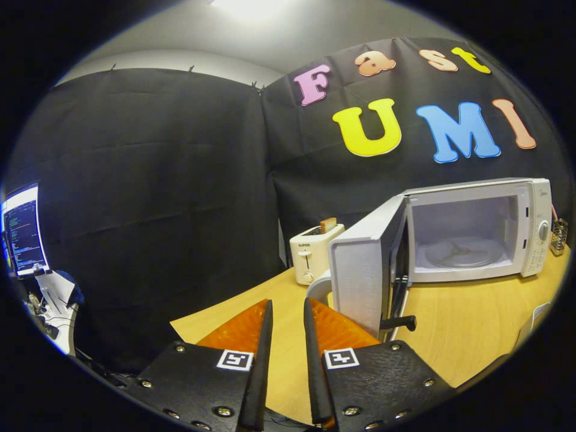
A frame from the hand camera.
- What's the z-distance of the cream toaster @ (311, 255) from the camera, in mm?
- ~528mm
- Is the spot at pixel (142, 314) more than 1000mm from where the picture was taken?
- no
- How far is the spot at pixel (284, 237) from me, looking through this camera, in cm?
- ~118.5cm
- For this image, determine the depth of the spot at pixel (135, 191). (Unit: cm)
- ~62.9cm
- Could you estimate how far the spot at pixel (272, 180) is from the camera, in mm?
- ~1139mm
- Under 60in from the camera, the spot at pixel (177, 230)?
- yes
